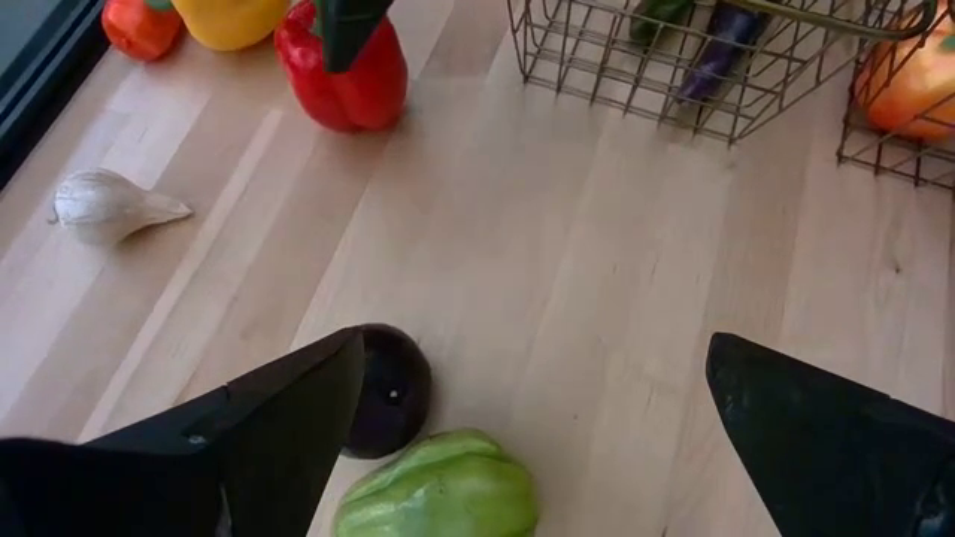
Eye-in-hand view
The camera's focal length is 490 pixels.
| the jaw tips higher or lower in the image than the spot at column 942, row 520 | higher |
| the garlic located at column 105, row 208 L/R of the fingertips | left |
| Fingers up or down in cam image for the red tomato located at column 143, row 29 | up |
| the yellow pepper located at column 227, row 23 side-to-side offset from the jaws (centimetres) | left by 18 |
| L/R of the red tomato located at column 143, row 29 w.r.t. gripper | left |
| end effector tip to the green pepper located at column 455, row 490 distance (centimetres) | 13 |
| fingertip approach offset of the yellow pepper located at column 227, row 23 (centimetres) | 26 |
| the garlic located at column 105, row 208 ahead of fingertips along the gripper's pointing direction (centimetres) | 18 |
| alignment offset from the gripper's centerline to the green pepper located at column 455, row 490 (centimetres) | left by 2 and down by 11 |
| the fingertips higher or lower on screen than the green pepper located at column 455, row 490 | higher |
